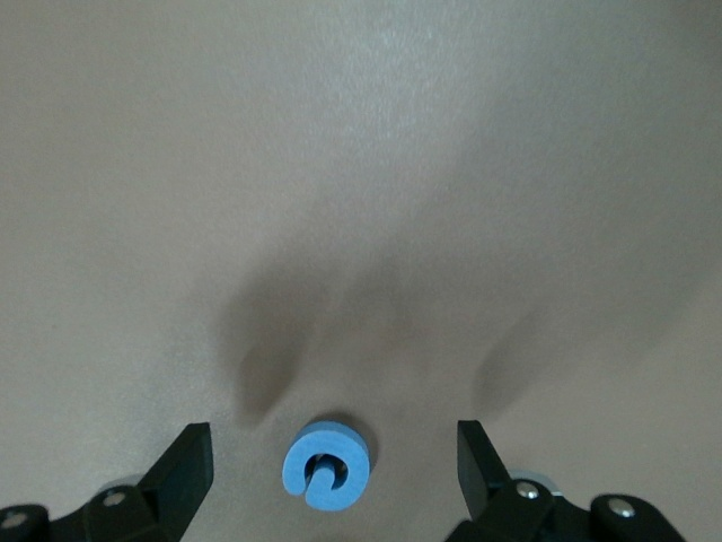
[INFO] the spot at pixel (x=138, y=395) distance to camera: 6.5 inches.
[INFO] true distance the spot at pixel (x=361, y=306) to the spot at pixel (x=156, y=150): 3.6 inches.
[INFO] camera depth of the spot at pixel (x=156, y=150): 6.0 inches.
